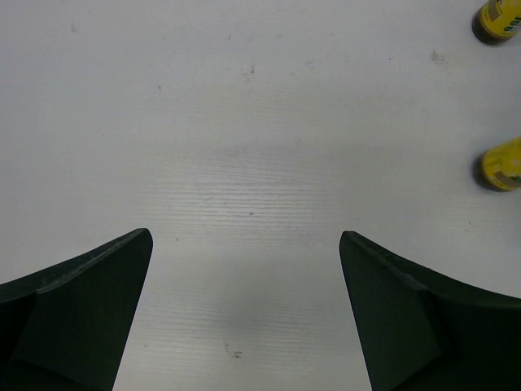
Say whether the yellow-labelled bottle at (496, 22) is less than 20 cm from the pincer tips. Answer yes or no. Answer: No.
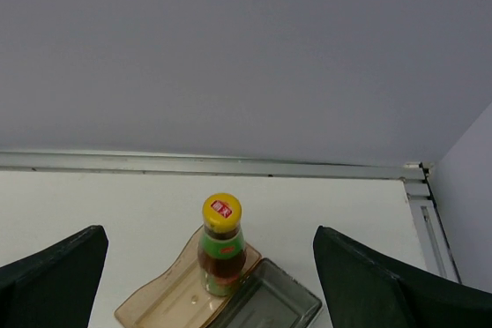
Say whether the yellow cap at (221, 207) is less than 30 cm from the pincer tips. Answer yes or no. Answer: Yes.
